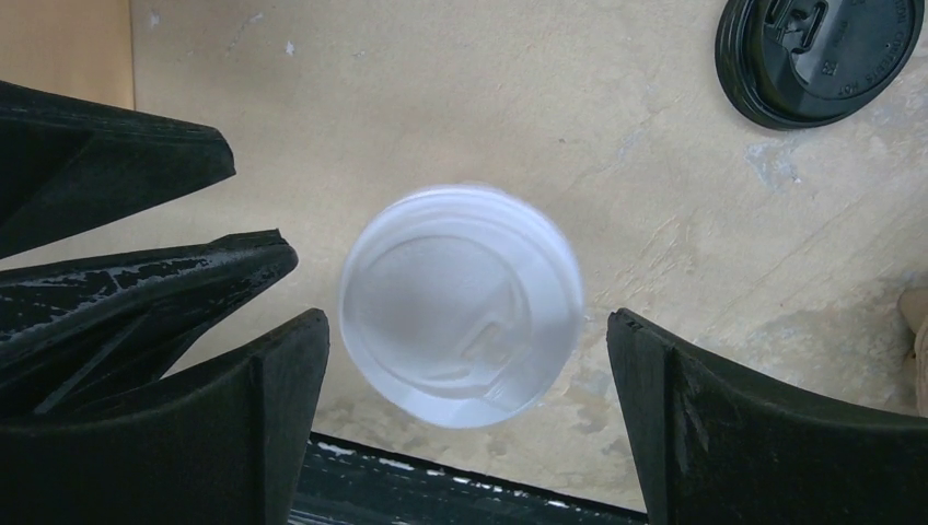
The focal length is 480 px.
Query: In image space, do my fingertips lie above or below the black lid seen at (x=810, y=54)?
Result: below
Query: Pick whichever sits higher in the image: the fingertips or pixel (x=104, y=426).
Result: the fingertips
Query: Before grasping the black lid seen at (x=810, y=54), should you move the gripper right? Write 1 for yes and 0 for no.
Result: 1
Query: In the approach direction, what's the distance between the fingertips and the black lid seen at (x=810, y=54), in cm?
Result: 14.1
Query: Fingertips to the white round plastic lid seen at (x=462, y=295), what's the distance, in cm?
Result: 1.2
